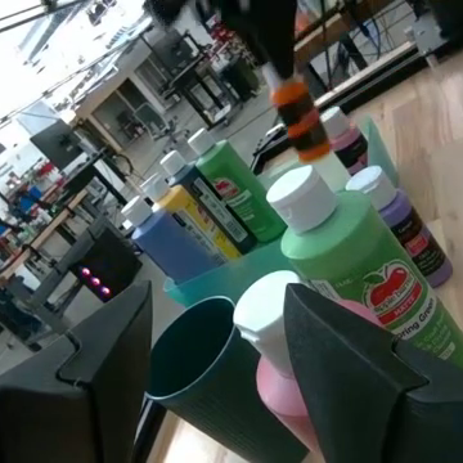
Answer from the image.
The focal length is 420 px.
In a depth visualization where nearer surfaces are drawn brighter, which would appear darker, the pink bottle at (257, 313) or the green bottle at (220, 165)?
the green bottle

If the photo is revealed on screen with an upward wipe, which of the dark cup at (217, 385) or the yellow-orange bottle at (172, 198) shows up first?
the dark cup

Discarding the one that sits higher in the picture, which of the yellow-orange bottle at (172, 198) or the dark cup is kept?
the dark cup

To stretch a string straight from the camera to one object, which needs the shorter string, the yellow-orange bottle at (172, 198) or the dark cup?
the dark cup

